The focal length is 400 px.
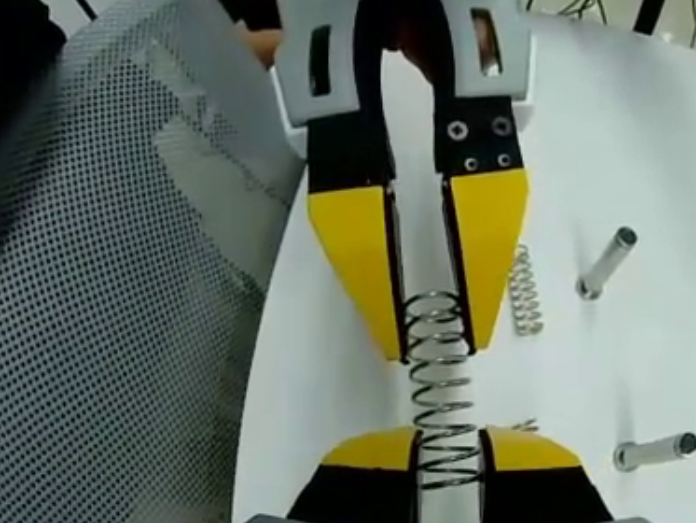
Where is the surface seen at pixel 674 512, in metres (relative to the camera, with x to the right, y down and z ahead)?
(0.161, 0.137, 0.122)

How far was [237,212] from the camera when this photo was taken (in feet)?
0.904

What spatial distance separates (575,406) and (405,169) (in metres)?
0.192

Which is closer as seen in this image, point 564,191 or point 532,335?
point 532,335

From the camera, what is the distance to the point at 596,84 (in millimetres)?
306

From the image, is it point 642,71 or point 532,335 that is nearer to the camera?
point 532,335

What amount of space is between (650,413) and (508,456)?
0.146 meters

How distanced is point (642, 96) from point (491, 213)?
0.351 meters

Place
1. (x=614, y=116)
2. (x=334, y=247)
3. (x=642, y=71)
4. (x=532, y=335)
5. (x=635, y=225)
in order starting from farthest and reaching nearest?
(x=642, y=71)
(x=614, y=116)
(x=635, y=225)
(x=532, y=335)
(x=334, y=247)

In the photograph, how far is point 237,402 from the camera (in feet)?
0.860

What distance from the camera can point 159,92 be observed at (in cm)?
20.5

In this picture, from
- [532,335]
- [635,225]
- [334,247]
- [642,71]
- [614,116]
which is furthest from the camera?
[642,71]

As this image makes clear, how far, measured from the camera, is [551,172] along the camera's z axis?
254mm

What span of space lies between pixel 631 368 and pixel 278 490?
0.202 meters

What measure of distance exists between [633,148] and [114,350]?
393 millimetres

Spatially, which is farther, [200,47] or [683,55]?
[683,55]

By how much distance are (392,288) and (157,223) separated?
0.166m

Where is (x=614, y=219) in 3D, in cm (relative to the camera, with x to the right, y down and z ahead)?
(17.9, -2.9, 22.4)

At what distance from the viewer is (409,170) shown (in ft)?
0.898

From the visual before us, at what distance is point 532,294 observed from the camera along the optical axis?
0.676ft

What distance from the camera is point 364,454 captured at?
0.094m

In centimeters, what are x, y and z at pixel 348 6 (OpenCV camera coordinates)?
(-0.4, -7.8, 10.4)

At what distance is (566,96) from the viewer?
300mm
